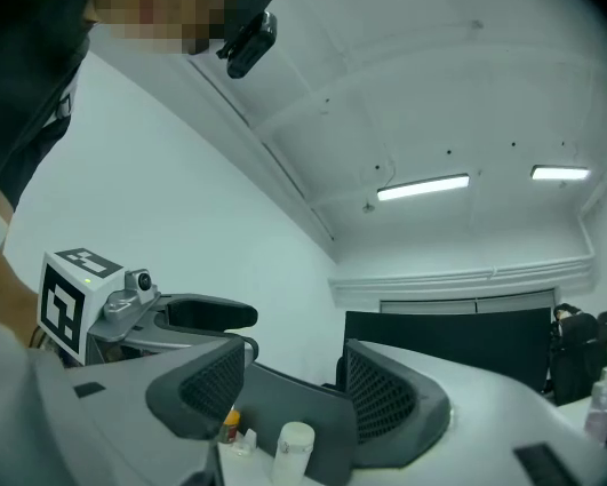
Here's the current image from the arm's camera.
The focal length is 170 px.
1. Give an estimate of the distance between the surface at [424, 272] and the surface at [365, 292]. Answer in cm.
115 cm
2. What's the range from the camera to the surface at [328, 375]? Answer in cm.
262 cm
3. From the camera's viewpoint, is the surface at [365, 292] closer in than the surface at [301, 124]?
no
